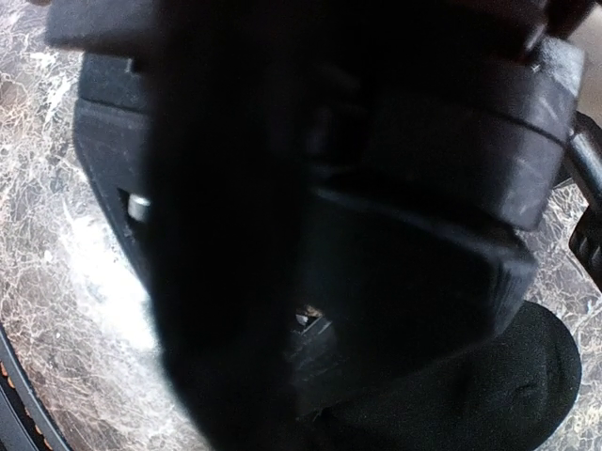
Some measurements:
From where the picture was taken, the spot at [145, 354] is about 9.1 centimetres away.
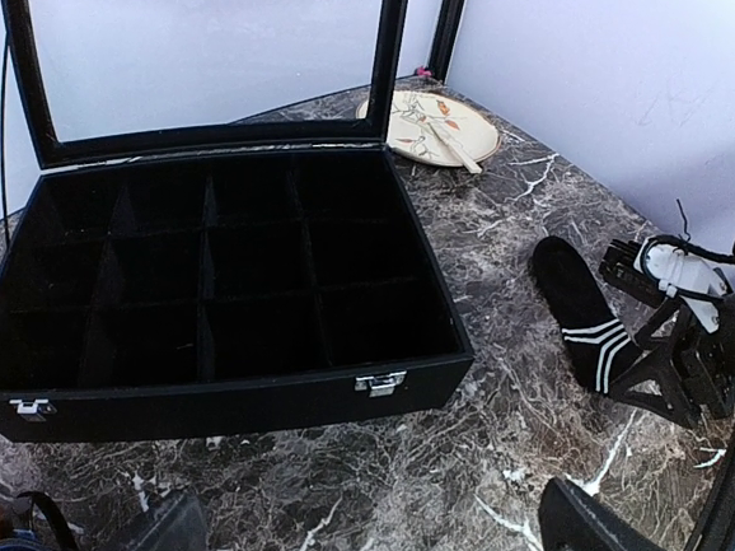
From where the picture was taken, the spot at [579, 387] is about 35.1 centimetres away.
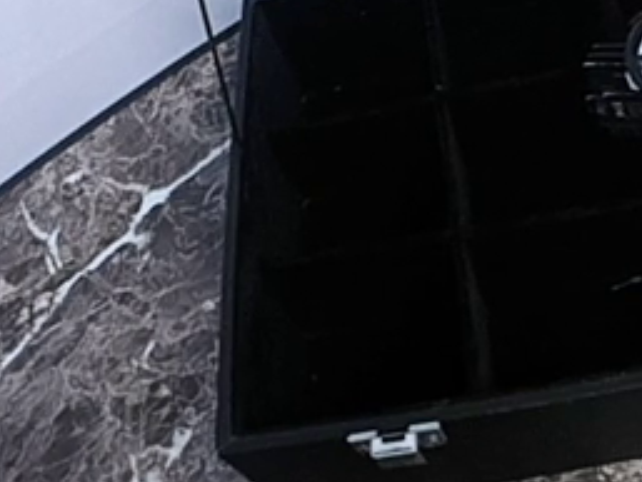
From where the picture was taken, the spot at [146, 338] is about 42.5 centimetres away.
